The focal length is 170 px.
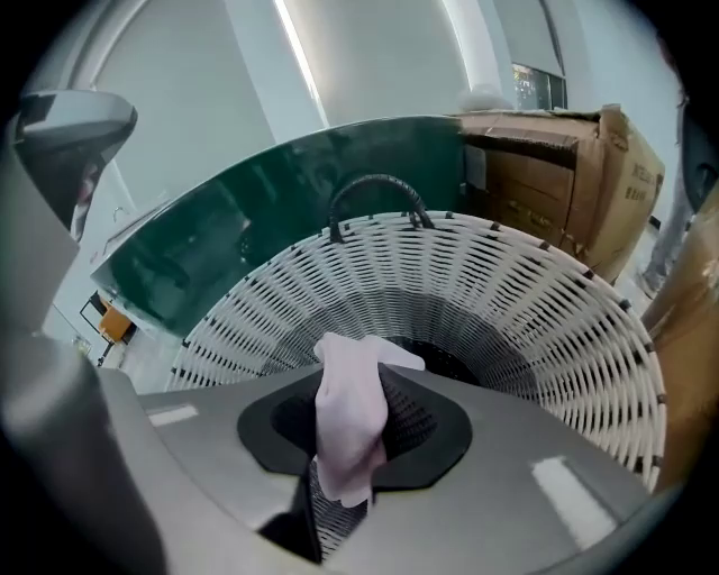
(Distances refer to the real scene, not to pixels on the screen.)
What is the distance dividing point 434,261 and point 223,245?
271 millimetres

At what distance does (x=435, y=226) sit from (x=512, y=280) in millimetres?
97

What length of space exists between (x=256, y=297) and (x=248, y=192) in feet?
0.46

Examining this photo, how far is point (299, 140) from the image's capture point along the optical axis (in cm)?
14.4

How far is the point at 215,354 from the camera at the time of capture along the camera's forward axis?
18.6 centimetres

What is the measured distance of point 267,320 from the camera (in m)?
0.24

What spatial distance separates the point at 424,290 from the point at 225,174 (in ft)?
0.98

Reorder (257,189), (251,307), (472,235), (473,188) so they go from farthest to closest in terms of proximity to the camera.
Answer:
1. (473,188)
2. (251,307)
3. (257,189)
4. (472,235)

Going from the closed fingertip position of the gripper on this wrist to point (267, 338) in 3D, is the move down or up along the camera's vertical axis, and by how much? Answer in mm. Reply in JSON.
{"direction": "down", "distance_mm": 42}

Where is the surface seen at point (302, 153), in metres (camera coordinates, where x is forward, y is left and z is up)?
(0.153, 0.063, 0.137)

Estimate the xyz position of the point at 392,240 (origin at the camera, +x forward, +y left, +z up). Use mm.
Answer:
(210, -40, 50)

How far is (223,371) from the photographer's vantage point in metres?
0.19

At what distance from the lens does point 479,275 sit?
0.555 ft

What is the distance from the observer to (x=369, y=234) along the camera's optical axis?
21.3cm

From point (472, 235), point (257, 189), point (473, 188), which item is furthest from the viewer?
point (473, 188)

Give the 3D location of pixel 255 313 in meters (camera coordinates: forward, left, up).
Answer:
(0.229, 0.157, -0.050)

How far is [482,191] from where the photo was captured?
1.040 ft

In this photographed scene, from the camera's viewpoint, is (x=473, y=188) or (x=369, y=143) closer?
(x=369, y=143)

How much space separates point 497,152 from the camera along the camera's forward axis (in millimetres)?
214

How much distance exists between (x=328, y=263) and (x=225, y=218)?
0.15 meters

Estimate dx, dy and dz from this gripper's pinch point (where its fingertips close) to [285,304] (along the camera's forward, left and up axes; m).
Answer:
(0.147, 0.111, 0.015)

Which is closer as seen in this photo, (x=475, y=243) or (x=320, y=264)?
(x=475, y=243)

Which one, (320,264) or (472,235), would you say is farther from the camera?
(320,264)

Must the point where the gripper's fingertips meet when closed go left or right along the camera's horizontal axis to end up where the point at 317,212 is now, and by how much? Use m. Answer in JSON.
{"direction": "left", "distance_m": 0.048}

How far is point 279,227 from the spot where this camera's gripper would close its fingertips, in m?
0.18

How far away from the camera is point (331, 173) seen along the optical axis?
176 millimetres

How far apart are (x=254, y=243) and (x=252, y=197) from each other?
0.06m
